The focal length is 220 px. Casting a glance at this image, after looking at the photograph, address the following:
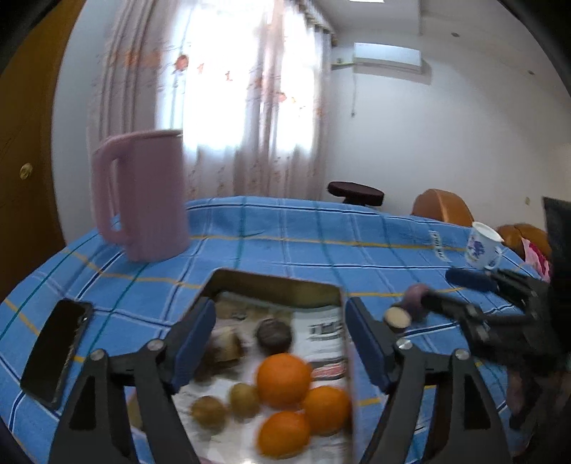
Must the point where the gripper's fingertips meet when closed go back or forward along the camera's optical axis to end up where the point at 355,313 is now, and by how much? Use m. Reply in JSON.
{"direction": "back", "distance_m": 0.028}

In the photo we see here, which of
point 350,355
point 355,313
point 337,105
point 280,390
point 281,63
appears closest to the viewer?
point 355,313

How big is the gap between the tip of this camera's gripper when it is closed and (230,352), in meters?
0.082

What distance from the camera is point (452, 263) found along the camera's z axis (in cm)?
39.4

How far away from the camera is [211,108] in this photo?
1003 mm

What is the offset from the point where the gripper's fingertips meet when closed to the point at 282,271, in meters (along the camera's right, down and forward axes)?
(0.005, 0.007, 0.203)

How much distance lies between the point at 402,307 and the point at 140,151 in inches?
16.82

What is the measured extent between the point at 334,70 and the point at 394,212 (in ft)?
6.369

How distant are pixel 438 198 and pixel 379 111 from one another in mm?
1443

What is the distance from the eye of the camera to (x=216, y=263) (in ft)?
1.103

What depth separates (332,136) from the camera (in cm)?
237.4

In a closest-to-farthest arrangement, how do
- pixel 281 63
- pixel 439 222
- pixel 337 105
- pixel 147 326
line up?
pixel 147 326, pixel 439 222, pixel 281 63, pixel 337 105

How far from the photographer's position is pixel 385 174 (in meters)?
2.250

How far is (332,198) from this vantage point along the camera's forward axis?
252.1 cm

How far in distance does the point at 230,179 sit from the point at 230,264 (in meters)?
1.091

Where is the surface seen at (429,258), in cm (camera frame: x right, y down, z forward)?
(33.6, 3.3, 40.3)

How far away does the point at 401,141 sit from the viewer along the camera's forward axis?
6.614 ft

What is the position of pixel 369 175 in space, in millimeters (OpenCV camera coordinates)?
(1072, -812, 2348)

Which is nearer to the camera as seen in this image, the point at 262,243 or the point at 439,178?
the point at 262,243

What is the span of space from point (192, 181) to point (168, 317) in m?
1.006

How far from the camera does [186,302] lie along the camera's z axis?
246 millimetres

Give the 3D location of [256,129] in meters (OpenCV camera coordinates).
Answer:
(-0.147, -0.753, 1.283)

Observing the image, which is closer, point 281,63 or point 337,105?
point 281,63

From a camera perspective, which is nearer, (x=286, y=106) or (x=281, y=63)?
(x=281, y=63)

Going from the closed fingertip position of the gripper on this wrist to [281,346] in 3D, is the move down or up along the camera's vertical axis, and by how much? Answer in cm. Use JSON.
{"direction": "down", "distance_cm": 6.0}

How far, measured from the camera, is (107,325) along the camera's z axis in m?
0.183

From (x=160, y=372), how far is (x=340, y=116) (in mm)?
2806
